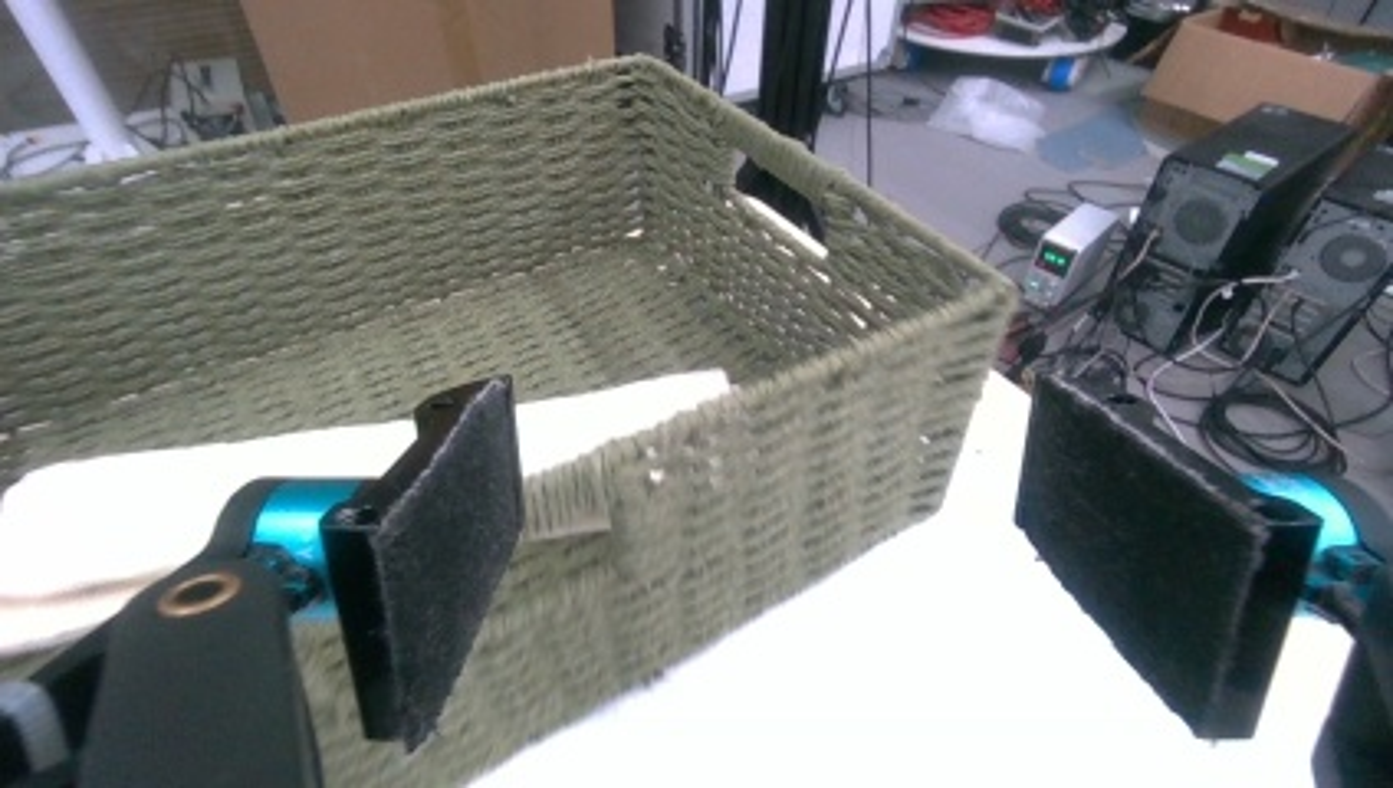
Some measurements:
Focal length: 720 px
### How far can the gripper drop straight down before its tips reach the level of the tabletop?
The tips are 173 mm up.

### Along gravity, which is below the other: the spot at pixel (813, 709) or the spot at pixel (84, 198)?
It's the spot at pixel (813, 709).

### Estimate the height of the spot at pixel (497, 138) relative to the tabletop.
It's 98 mm up.

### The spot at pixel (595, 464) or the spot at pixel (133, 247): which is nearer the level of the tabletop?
The spot at pixel (133, 247) is lower.

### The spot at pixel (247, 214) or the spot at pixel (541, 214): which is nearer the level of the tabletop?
The spot at pixel (541, 214) is lower.

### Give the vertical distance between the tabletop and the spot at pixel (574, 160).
It's 75 mm up.

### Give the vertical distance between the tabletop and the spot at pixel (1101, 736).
Its height is 0 mm.

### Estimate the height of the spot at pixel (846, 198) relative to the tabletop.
It's 117 mm up.

